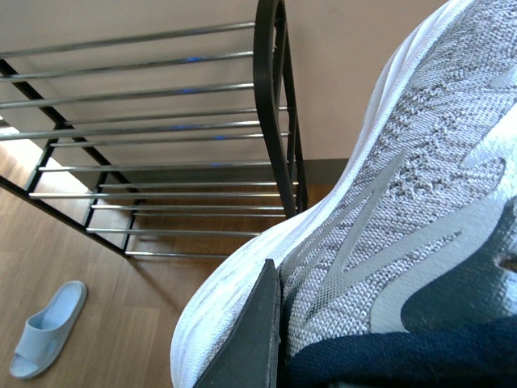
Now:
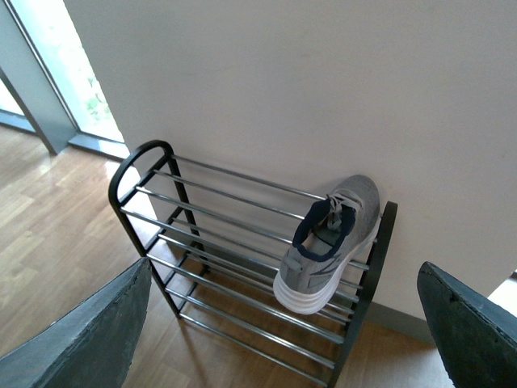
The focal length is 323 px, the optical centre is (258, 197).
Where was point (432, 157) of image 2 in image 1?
[311, 14]
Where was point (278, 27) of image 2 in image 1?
out of view
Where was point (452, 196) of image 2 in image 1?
[347, 52]
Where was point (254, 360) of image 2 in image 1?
hidden
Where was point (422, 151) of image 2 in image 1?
[299, 11]
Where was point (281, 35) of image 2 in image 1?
out of view
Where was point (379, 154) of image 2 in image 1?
hidden
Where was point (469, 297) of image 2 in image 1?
on the gripper
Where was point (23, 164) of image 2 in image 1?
out of view
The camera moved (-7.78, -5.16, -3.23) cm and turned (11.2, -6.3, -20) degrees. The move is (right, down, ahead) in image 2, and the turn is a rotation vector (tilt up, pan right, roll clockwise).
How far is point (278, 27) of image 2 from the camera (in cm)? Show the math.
In image 1: out of view, so can't triangulate
Depth by eye: about 43.8 cm
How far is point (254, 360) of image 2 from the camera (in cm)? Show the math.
In image 1: hidden, so can't triangulate
Depth by eye: about 87.3 cm
